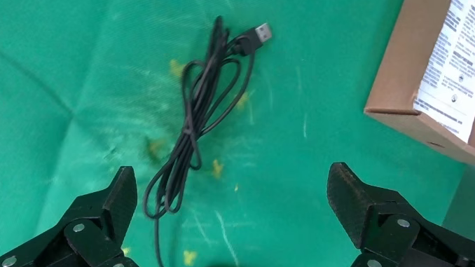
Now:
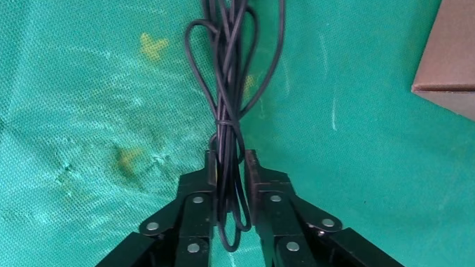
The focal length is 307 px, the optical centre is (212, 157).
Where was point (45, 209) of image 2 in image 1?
[94, 178]
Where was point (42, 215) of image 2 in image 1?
[91, 183]
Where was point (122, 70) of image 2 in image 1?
[156, 84]
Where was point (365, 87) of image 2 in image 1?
[329, 107]
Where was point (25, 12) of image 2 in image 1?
[96, 41]
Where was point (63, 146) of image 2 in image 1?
[111, 134]
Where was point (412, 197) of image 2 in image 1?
hidden
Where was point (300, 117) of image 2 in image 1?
[280, 126]
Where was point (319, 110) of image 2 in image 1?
[293, 122]
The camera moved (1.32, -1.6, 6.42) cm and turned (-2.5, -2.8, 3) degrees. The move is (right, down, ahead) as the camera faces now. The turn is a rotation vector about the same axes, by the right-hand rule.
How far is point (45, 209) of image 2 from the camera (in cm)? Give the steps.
Same point in image 1: (94, 178)
Lens distortion: small
Without the rotation = (94, 178) rotated by (2.5, 2.8, -3) degrees = (112, 170)
Disparity in x = 112 - 45 = 67 px
Pixels from centre = 112 - 212 = -100 px
Depth = (focal length · move right - pixels from centre · move ahead) / disparity = (307 · 1.32 - (-100) · 6.42) / 67 = (405.24 - (-642)) / 67 = 1047.24 / 67 = 15.6 cm
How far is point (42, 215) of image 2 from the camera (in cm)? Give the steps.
Same point in image 1: (91, 183)
Lens distortion: small
Without the rotation = (91, 183) rotated by (2.5, 2.8, -3) degrees = (109, 175)
Disparity in x = 109 - 42 = 67 px
Pixels from centre = 109 - 212 = -103 px
Depth = (focal length · move right - pixels from centre · move ahead) / disparity = (307 · 1.32 - (-103) · 6.42) / 67 = (405.24 - (-661.26)) / 67 = 1066.5 / 67 = 15.9 cm
